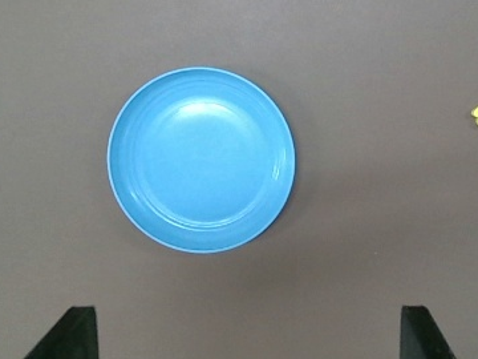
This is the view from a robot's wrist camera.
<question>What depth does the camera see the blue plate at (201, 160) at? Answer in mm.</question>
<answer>561</answer>
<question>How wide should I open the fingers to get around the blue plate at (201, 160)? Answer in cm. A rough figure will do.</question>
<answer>20</answer>
